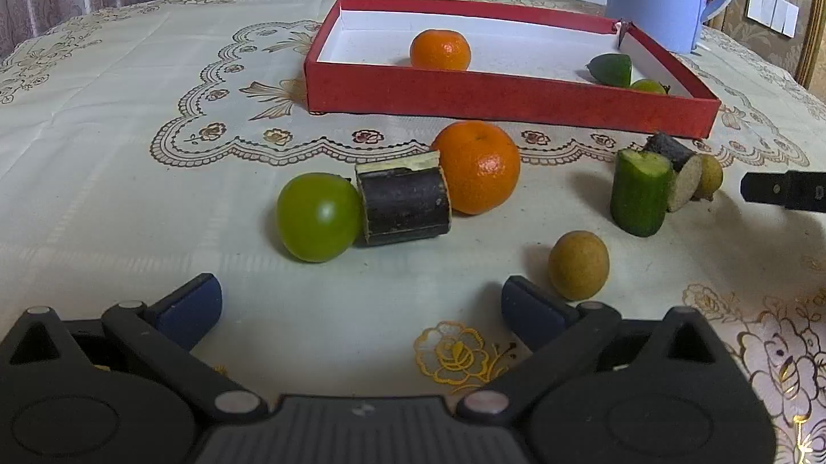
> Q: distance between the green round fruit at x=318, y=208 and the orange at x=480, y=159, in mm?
71 millimeters.
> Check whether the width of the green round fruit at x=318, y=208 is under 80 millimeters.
Yes.
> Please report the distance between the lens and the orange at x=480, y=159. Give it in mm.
172 millimeters.
